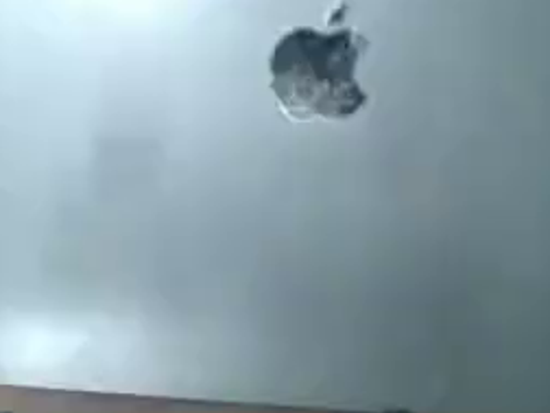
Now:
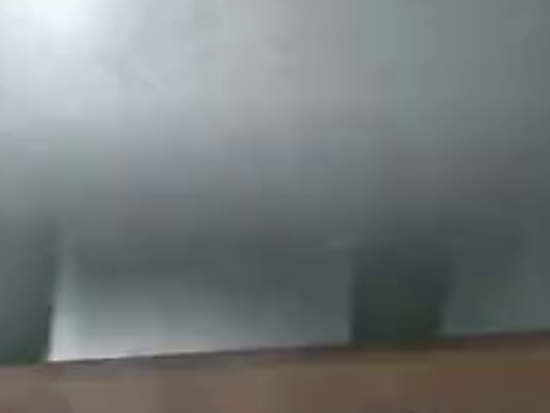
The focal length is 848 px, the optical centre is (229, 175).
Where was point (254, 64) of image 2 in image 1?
[349, 220]
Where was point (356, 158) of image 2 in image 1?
[407, 295]
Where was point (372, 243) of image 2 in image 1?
[406, 354]
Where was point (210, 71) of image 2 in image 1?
[318, 220]
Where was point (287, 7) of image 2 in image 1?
[378, 186]
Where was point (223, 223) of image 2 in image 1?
[307, 324]
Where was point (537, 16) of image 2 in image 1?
[548, 219]
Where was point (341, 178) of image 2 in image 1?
[394, 306]
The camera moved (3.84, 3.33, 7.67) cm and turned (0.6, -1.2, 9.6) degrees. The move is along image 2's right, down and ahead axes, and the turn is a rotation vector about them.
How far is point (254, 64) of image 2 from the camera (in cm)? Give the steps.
Same point in image 1: (349, 220)
Lens distortion: small
With the camera's turn undone = (349, 220) rotated by (-0.6, 1.2, -9.6) degrees = (374, 207)
Disparity in y = 207 − 64 = 143 px
Pixels from centre = 207 − 175 = 32 px
Depth = (focal length × move down − pixels from centre × move ahead) ÷ disparity = (848 × 3.33 − 32 × 7.67) ÷ 143 = (2823.84 − 245.44) ÷ 143 = 2578.4 ÷ 143 = 18.0 cm
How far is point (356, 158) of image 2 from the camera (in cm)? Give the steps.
Same point in image 1: (407, 295)
Lens distortion: small
With the camera's turn undone = (407, 295) rotated by (-0.6, 1.2, -9.6) degrees = (444, 272)
Disparity in y = 272 − 158 = 114 px
Pixels from centre = 272 − 175 = 97 px
Depth = (focal length × move down − pixels from centre × move ahead) ÷ disparity = (848 × 3.33 − 97 × 7.67) ÷ 114 = (2823.84 − 743.99) ÷ 114 = 2079.85 ÷ 114 = 18.2 cm
